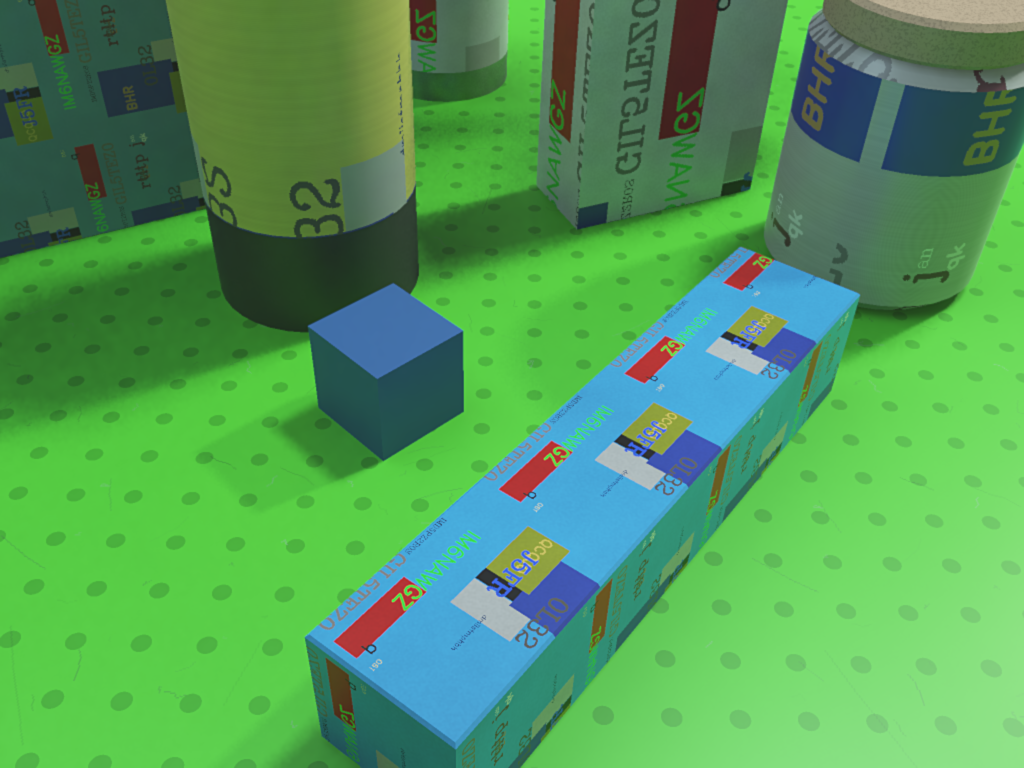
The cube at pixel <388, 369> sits 30.7 centimeters from the camera.
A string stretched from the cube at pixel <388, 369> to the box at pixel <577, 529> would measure 8.6 centimeters.
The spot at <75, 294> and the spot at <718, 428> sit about 24.8 centimeters from each other.
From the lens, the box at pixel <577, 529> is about 25.1 centimeters away.
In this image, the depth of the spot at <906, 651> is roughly 27.7 centimeters.
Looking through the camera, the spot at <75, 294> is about 38.8 centimeters away.
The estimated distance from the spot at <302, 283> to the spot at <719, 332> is 14.5 centimeters.
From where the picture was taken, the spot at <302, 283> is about 36.0 centimeters away.
